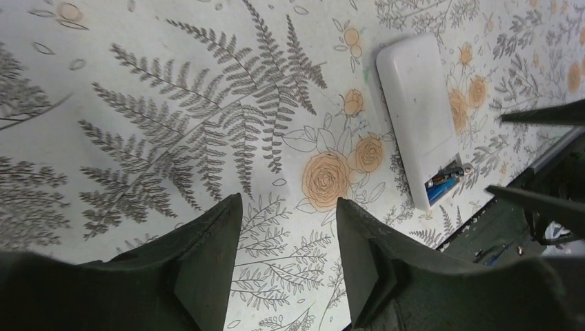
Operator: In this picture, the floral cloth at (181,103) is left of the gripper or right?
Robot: left
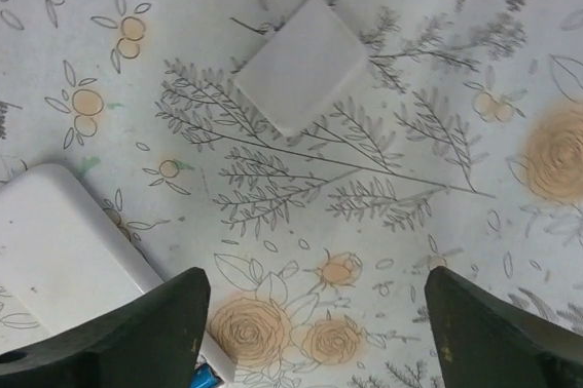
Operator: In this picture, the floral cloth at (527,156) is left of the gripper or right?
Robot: right
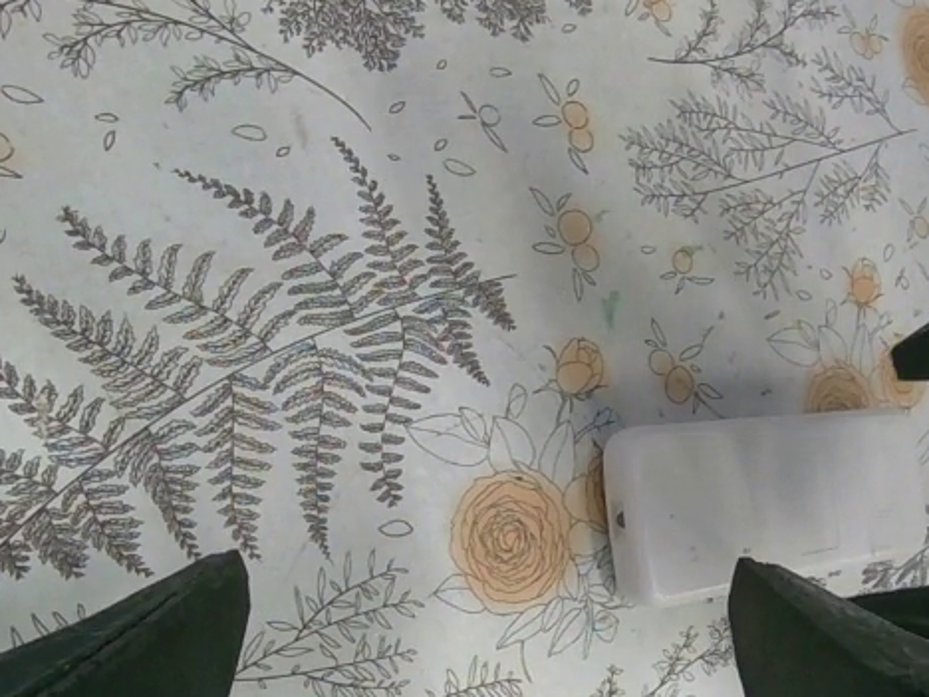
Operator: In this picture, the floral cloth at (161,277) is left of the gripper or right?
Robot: left
